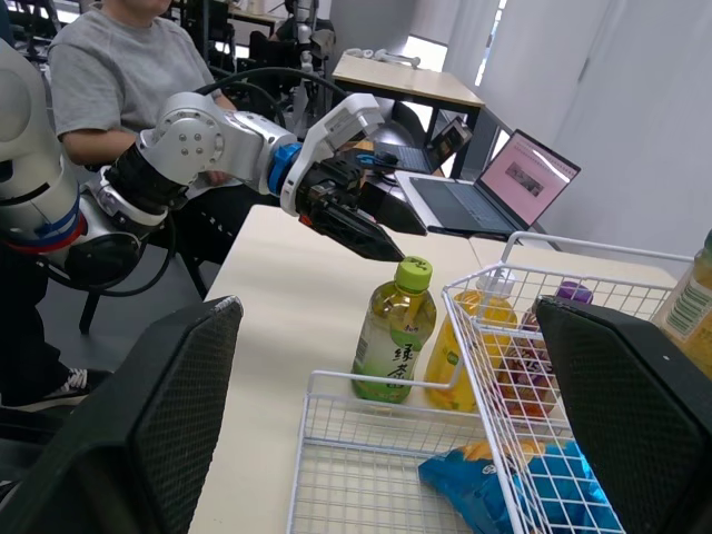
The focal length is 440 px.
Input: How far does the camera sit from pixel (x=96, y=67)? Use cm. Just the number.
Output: 89.5
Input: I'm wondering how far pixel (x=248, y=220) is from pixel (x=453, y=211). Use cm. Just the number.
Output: 63.2
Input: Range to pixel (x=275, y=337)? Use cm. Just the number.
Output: 46.9
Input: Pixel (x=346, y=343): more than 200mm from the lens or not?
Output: Yes.
